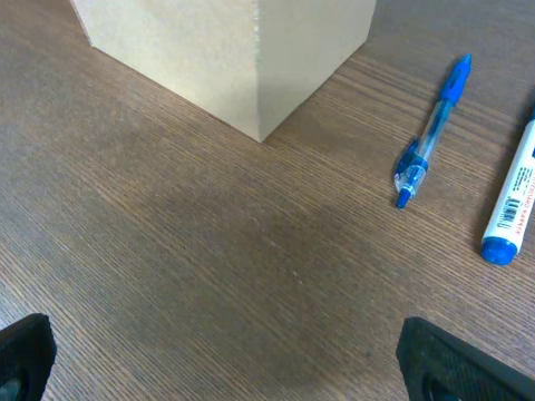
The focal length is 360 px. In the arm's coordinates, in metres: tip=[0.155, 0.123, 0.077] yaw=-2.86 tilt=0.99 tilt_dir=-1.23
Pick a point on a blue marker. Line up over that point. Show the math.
Blue marker: pixel (504, 233)
Going straight down, the gripper lands at: (246, 373)
Error right in the picture ≈ 0.132 m
Error up in the picture ≈ 0.060 m
Picture right, in the arm's axes = (cos(yaw), sin(yaw)) = (cos(-2.86), sin(-2.86)) = (-0.961, -0.278)
Picture up, in the arm's axes = (-sin(yaw), cos(yaw)) = (0.278, -0.961)
Move = error right * picture right + error up * picture up = 0.132 * (-0.961, -0.278) + 0.060 * (0.278, -0.961) = (-0.110, -0.094) m
New position = tip + move = (0.155, 0.123) + (-0.110, -0.094) = (0.045, 0.029) m
Length of the move = sqrt((-0.110)^2 + (-0.094)^2) = 0.145 m
Lined up to begin with (within 0.02 m)? 0.145 >= 0.02, so no
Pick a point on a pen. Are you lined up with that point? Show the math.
Pen: pixel (412, 166)
Going straight down, the gripper lands at: (246, 373)
Error right in the picture ≈ 0.102 m
Error up in the picture ≈ 0.109 m
Picture right, in the arm's axes = (cos(yaw), sin(yaw)) = (cos(-2.86), sin(-2.86)) = (-0.961, -0.278)
Picture up, in the arm's axes = (-sin(yaw), cos(yaw)) = (0.278, -0.961)
Move = error right * picture right + error up * picture up = 0.102 * (-0.961, -0.278) + 0.109 * (0.278, -0.961) = (-0.068, -0.133) m
New position = tip + move = (0.155, 0.123) + (-0.068, -0.133) = (0.087, -0.010) m
Length of the move = sqrt((-0.068)^2 + (-0.133)^2) = 0.149 m
Lined up (within 0.02 m)? 0.149 >= 0.02, so no
